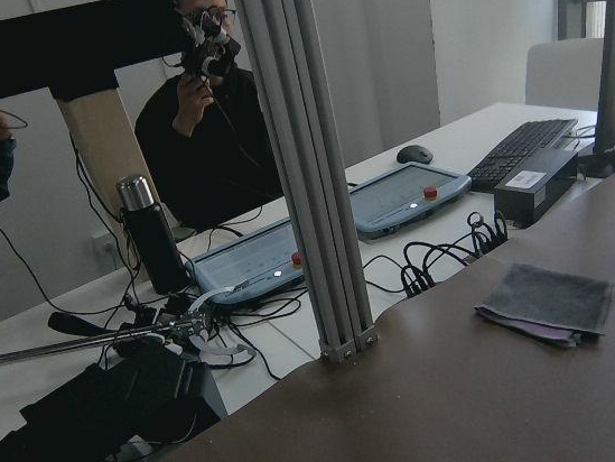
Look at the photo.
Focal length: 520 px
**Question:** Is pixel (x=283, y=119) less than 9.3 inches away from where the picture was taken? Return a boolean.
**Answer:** False

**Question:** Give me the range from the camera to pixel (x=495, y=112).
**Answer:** About 72.3 inches.

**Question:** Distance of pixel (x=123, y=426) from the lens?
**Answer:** About 23.4 inches.

